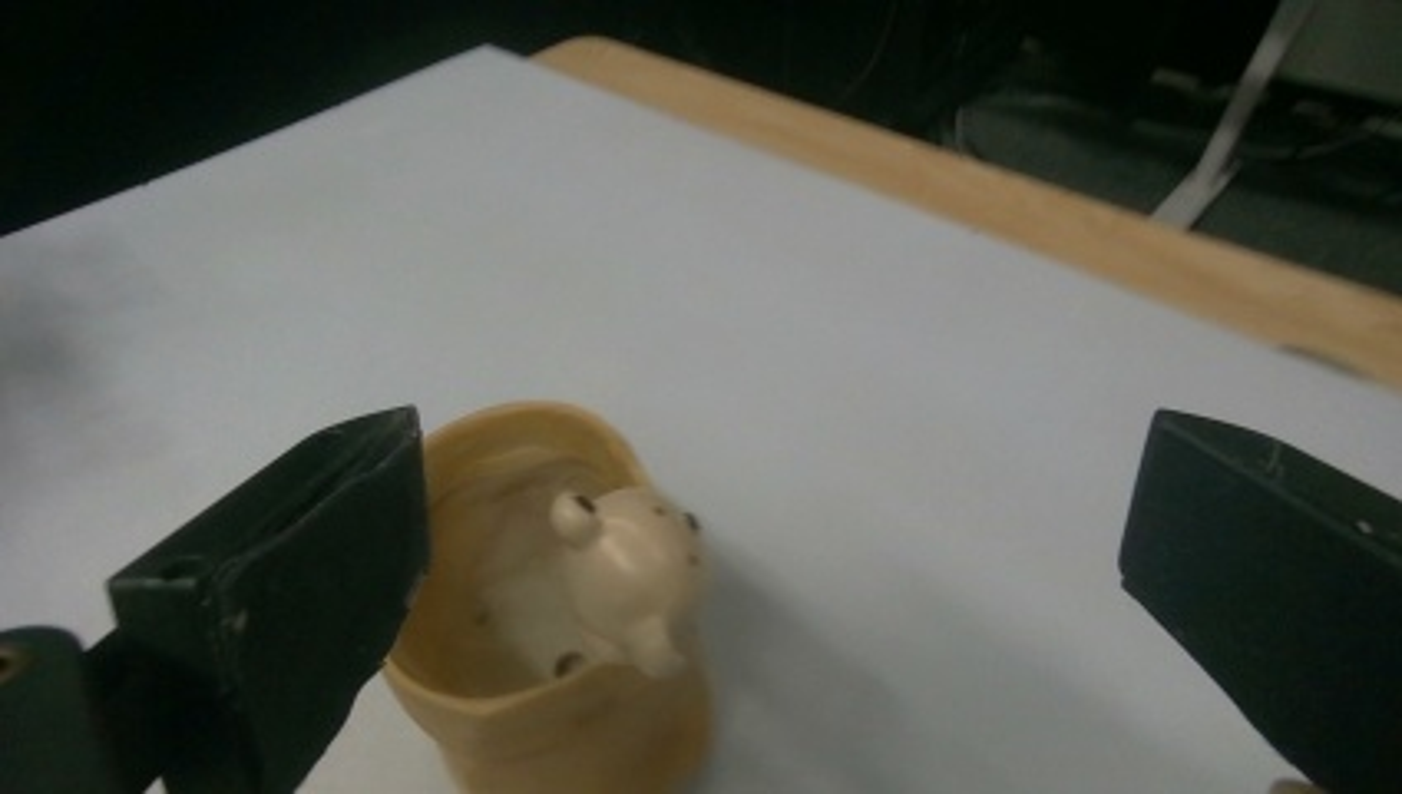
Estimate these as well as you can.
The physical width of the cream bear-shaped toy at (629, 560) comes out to 23 mm.
